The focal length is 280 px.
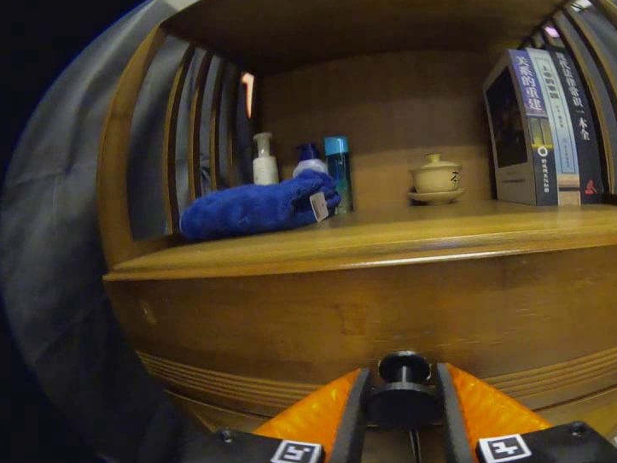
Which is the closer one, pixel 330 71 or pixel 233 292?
pixel 233 292

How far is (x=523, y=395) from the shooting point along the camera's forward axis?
10.2cm

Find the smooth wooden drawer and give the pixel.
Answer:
(411, 315)

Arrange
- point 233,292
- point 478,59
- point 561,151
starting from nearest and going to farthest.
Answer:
point 233,292, point 561,151, point 478,59

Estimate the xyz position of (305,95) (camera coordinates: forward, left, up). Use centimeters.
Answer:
(54.7, 3.3, 33.6)

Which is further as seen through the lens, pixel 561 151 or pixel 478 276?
pixel 561 151

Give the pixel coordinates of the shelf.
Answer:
[402,231]

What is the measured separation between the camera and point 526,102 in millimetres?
233

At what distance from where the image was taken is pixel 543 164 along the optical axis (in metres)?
0.237

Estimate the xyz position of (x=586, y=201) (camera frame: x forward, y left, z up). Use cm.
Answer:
(21.6, -33.1, 5.8)

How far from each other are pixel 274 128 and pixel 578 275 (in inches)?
23.68

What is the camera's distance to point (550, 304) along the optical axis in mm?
96

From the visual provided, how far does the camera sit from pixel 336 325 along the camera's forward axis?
0.136m

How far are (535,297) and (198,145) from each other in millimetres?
464

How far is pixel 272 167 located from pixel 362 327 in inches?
18.38

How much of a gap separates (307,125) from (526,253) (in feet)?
1.755

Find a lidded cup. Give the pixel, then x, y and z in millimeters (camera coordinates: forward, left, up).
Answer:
[435, 178], at (396, -191, 100)

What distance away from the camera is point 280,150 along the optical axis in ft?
1.891

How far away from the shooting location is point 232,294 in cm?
15.7

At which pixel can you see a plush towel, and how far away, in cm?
(256, 208), 31.2 cm

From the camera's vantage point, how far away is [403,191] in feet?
1.654
